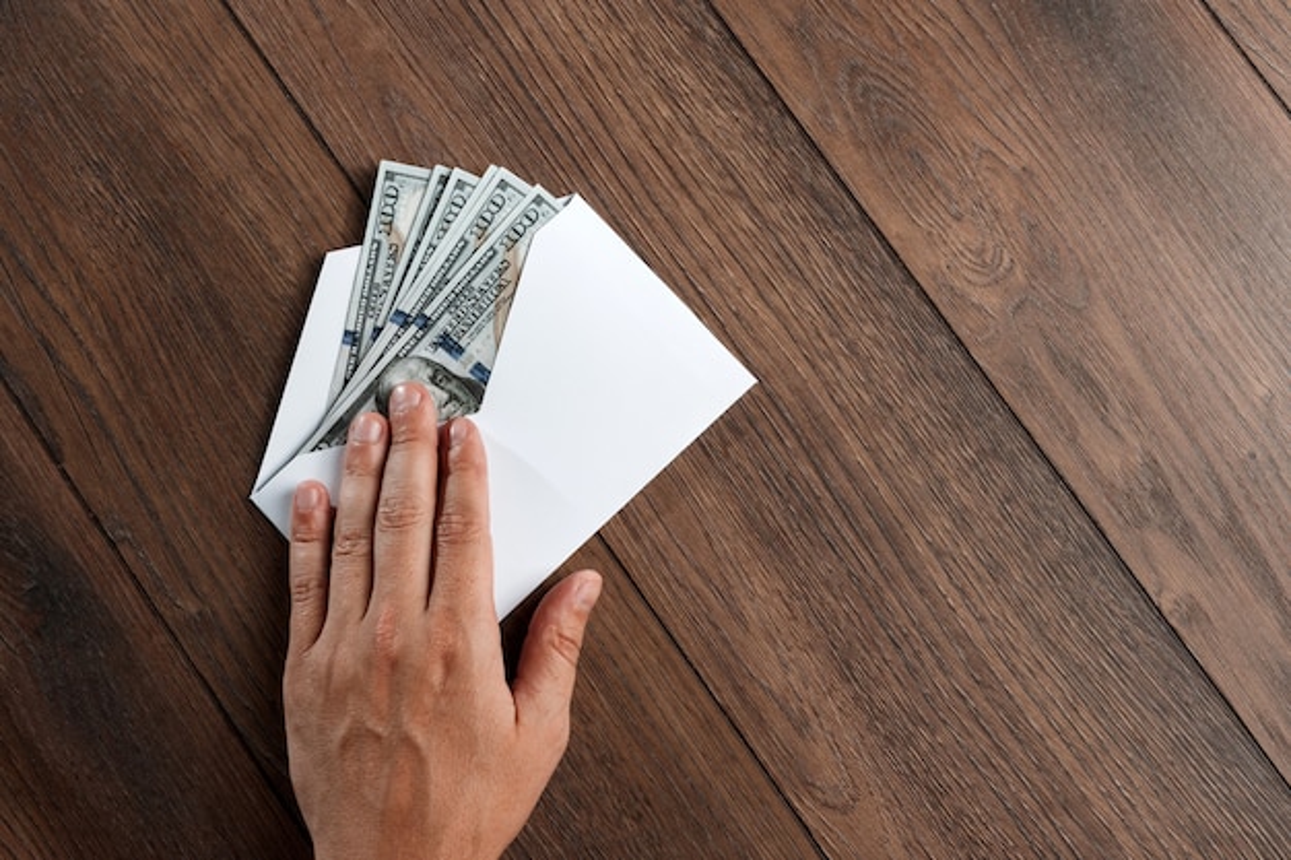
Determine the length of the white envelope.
approx. 7.1 inches
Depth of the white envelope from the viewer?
approx. 27.3 inches
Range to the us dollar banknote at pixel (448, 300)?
approx. 27.3 inches
